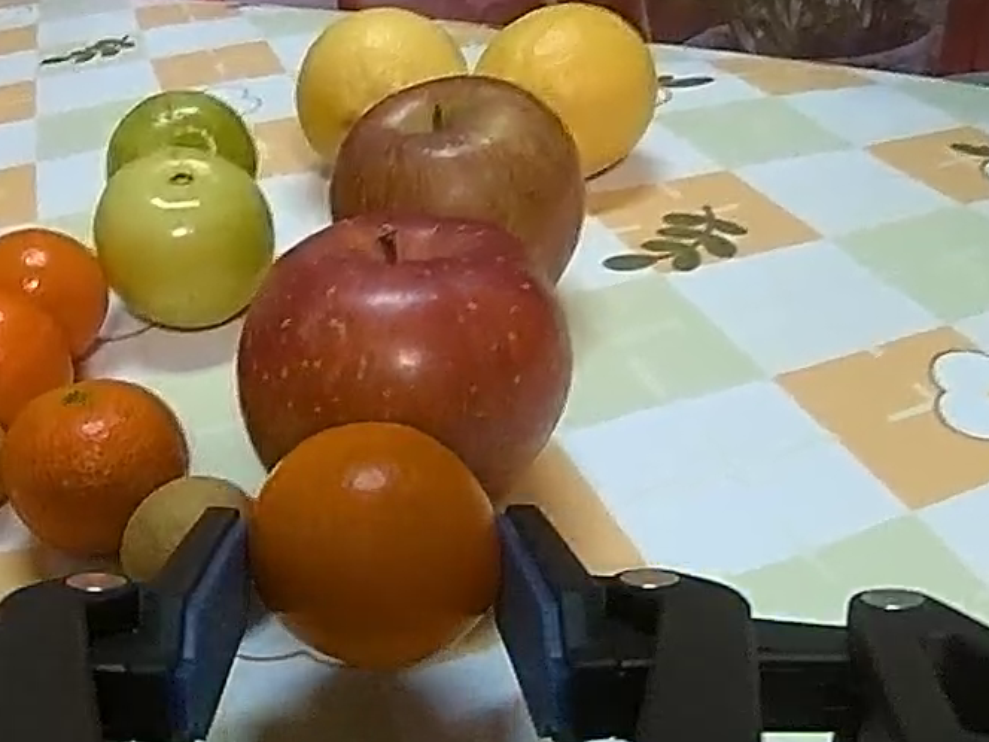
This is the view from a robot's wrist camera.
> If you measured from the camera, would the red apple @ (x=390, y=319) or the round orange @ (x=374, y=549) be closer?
the round orange
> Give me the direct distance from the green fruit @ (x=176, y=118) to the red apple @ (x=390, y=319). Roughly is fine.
approx. 16 cm
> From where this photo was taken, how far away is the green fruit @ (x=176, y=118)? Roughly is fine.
approx. 32 cm
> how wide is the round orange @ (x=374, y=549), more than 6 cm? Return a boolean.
false
